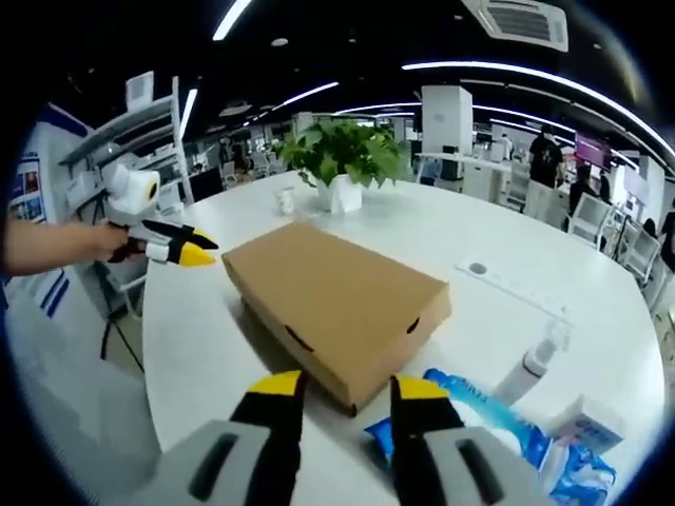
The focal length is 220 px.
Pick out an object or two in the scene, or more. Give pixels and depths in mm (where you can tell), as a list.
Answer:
- white spray bottle (533, 358)
- small white carton (585, 422)
- potted plant (343, 158): 558 mm
- closed brown cardboard shoe box (332, 300): 216 mm
- blue wipes pack (469, 416): 150 mm

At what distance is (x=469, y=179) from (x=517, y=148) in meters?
3.72

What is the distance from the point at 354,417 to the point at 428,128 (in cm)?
587.7

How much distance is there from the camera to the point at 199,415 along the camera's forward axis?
0.18 metres

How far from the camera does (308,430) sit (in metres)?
0.18

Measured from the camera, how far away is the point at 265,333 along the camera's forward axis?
11.81 inches

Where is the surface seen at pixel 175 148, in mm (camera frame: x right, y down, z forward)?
(-1516, -1090, 1295)

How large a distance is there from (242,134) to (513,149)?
294.87 inches

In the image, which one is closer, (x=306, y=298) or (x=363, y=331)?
(x=363, y=331)

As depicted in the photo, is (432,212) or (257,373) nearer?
(257,373)

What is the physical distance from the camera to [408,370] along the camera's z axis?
240mm

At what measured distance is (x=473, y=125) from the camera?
13.506ft

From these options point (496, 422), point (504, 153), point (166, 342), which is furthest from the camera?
point (504, 153)

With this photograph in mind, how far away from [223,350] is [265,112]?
7066mm

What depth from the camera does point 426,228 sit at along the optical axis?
568 mm

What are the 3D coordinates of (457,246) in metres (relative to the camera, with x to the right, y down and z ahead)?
(0.261, -0.059, 0.480)

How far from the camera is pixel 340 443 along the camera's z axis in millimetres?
173

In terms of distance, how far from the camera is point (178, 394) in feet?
0.66
